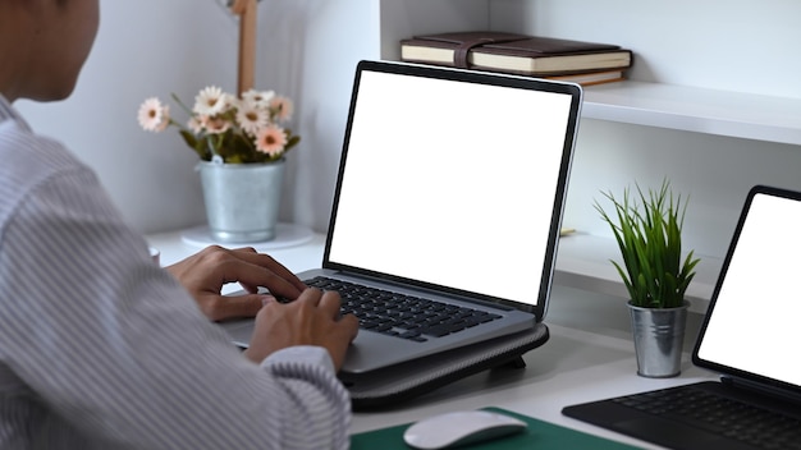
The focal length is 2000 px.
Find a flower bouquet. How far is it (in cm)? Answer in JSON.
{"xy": [228, 124], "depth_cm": 278.5}
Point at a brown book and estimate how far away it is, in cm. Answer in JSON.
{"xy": [513, 54], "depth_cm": 240.9}
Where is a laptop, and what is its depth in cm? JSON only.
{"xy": [445, 205], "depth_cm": 232.8}
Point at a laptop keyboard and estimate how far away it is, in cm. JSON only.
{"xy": [401, 312], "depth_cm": 223.7}
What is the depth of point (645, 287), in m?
2.186
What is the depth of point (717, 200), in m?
2.454
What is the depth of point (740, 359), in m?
2.120
